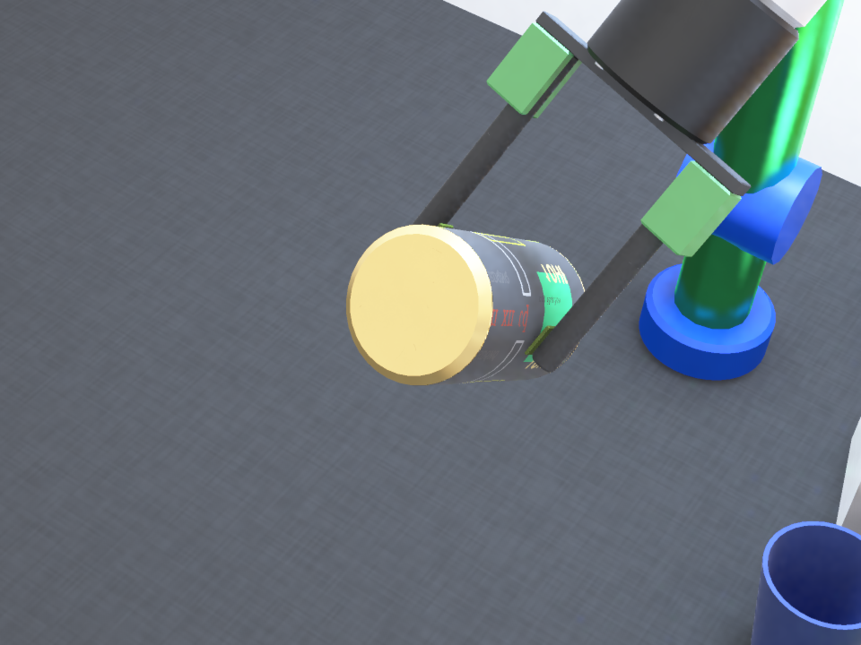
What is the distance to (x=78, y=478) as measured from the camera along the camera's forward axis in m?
1.051

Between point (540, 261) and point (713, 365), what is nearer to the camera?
point (540, 261)

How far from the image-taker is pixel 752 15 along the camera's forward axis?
0.653 metres

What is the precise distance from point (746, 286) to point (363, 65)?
425 millimetres

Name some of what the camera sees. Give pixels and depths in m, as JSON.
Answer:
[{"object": "can", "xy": [456, 305], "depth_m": 0.667}]

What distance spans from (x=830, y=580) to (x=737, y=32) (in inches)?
17.86

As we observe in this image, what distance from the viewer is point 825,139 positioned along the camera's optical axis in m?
1.701

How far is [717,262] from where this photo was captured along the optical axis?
111.5cm

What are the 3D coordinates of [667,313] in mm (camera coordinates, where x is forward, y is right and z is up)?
(1162, 166, 7)

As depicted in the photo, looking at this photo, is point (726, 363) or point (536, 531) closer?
point (536, 531)

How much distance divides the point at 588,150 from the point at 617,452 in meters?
0.325

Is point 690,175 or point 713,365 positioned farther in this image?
point 713,365

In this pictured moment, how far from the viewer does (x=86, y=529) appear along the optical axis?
1023 mm

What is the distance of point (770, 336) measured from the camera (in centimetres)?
117.1

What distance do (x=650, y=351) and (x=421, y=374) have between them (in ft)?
1.733

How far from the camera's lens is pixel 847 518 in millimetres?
1046

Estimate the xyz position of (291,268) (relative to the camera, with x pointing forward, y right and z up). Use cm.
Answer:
(120.9, -10.1, 4.0)

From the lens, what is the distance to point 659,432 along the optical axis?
1.128 metres
